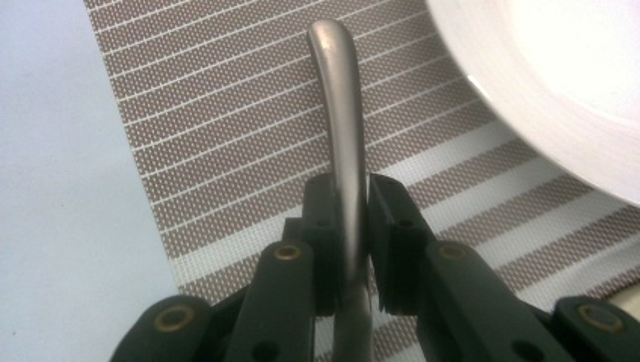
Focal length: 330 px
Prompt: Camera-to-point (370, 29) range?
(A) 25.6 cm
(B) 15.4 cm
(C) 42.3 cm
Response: B

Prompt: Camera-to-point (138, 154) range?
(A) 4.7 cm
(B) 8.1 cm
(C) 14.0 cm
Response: C

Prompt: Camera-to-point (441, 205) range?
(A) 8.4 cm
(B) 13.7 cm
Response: B

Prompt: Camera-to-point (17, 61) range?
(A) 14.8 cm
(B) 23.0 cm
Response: A

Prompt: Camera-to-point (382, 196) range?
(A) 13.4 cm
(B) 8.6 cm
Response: B

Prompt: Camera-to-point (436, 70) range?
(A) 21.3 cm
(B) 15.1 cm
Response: B

